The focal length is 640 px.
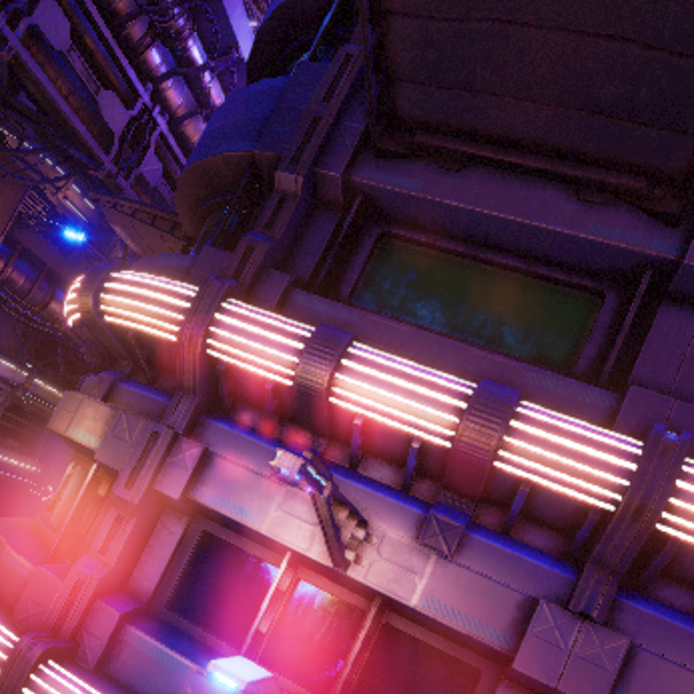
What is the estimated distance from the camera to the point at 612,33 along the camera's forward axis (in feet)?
22.6

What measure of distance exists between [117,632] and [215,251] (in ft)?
16.5

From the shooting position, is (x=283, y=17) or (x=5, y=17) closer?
(x=283, y=17)

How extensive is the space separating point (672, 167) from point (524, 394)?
2.87 metres

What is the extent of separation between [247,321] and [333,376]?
125cm

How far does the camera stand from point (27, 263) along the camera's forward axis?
23.0 meters

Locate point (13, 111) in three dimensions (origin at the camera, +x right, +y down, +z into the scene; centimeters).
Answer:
(-858, -588, 1664)

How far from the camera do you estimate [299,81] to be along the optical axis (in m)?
9.54

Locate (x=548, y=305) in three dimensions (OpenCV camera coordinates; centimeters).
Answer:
(247, -42, 861)

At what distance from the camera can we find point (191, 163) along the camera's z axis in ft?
35.0

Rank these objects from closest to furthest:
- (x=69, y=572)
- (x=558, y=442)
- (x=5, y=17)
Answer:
(x=558, y=442) < (x=69, y=572) < (x=5, y=17)

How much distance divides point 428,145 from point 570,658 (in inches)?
244

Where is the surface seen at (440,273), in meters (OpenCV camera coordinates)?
(1.18, -0.89, 9.05)

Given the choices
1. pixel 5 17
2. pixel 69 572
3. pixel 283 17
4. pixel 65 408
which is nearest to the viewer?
pixel 69 572

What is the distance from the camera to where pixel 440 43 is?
7.75 meters

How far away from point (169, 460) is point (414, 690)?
3.99 meters

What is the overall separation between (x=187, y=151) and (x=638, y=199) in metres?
16.7

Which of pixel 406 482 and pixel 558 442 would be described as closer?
pixel 558 442

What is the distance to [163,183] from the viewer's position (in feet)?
67.2

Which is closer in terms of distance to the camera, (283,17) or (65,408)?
(65,408)

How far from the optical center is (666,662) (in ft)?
20.2

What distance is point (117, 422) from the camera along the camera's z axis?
26.0 feet

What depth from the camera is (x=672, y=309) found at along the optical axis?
8.03 metres
